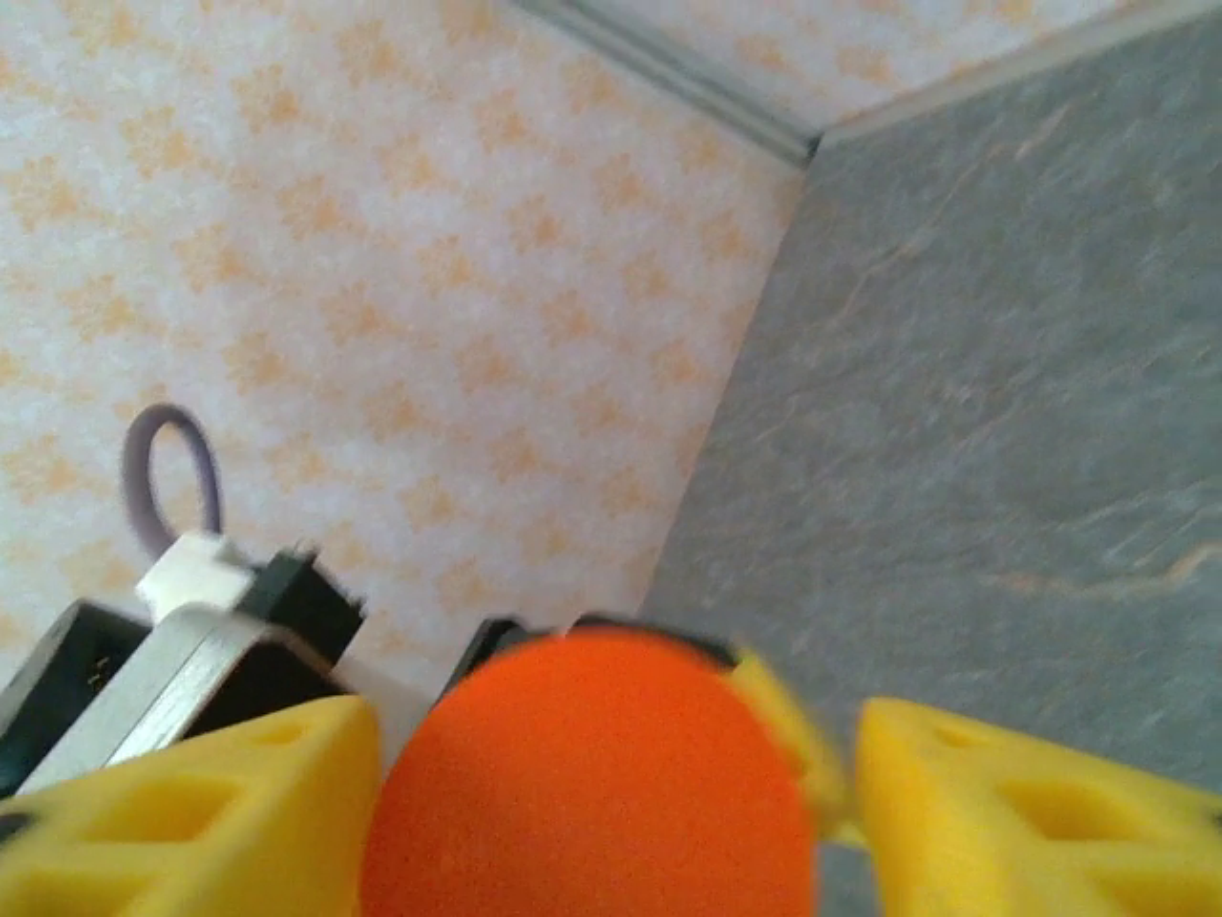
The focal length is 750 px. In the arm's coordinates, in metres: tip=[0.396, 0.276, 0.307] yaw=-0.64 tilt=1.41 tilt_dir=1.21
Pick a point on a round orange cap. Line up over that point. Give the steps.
Round orange cap: pixel (594, 784)
Spot straight below the gripper: (621, 733)
Gap right in the image ≈ 0.006 m, after correcting for the viewing angle (in raw pixels, the point is left of the landing spot)
Gap up in the image ≈ -0.009 m
Image right, in the arm's axes = (cos(yaw), sin(yaw)) = (cos(-0.64), sin(-0.64)) = (0.802, -0.597)
Image up, in the arm's axes = (-sin(yaw), cos(yaw)) = (0.597, 0.802)
Move = gap right × image right + gap up × image up = 0.006 × (0.802, -0.597) + (-0.009) × (0.597, 0.802) = (-0.001, -0.011) m
New position = tip + move = (0.396, 0.276) + (-0.001, -0.011) = (0.395, 0.265) m
Distance to move = √((-0.001)² + (-0.011)²) = 0.011 m
Lined up already (within 0.02 m)? 0.011 < 0.02, so yes
